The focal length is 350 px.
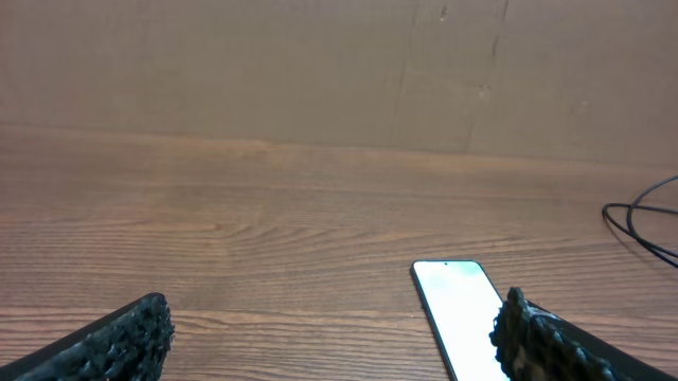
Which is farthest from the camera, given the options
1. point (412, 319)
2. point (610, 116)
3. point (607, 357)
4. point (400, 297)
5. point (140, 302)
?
point (610, 116)

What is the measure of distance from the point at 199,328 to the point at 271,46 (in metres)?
0.438

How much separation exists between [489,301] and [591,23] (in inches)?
20.55

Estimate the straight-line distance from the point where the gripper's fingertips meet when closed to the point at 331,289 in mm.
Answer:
242

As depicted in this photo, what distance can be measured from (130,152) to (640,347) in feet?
2.196

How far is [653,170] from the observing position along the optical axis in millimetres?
660

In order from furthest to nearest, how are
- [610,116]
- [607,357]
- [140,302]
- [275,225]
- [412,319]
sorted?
[610,116], [275,225], [412,319], [140,302], [607,357]

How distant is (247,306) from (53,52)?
0.540 metres

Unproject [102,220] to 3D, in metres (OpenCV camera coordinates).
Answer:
(-0.269, 0.033, 0.387)

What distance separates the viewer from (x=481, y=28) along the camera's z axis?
553mm

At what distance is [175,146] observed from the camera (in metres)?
0.570

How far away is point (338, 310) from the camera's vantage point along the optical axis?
1.010ft

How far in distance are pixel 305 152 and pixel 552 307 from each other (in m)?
0.414

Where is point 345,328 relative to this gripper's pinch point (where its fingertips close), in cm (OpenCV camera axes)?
(0.6, 8.3, 19.8)

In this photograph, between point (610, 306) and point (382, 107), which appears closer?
point (610, 306)

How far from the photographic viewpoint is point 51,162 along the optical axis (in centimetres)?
48.9

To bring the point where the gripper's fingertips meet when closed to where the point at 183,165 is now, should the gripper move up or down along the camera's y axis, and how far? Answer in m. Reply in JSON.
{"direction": "up", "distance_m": 0.073}

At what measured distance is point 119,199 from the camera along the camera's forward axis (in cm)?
42.6

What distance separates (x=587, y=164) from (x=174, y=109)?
0.775m

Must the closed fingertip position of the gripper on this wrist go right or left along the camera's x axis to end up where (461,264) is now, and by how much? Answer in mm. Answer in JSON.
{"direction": "right", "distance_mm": 129}

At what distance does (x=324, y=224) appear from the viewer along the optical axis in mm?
417

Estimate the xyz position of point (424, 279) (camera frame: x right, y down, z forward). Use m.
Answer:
(0.084, 0.087, 0.340)

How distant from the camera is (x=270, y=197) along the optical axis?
46.2cm

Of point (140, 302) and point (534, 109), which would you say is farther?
point (534, 109)

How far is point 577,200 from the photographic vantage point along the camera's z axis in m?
0.530

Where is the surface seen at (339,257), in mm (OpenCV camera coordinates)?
(0, 71, 370)
